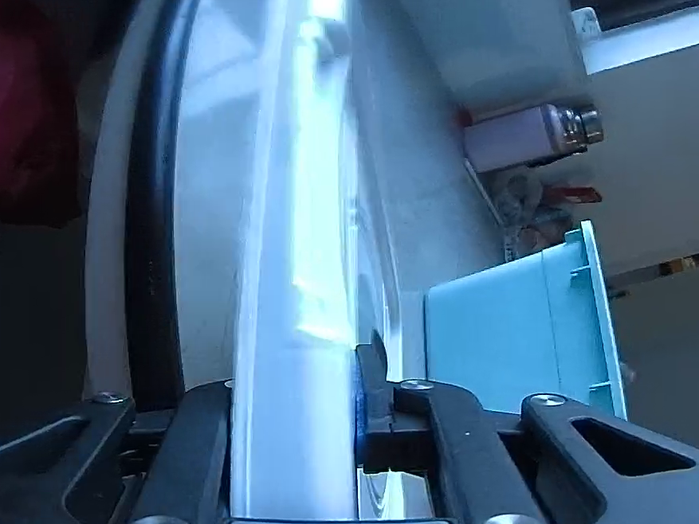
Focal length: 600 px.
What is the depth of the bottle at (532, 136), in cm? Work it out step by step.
Actual span ≈ 9.8 cm
Opposite edges: (526, 108), (540, 166)
Span in the image = √((540 − 526)² + (166 − 108)²) = 60 px
Distance from the camera = focal length × actual span ÷ span in the image = 600 × 9.8 ÷ 60 = 98.0 cm
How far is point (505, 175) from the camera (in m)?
1.081
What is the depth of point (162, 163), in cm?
29.9
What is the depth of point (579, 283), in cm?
49.5
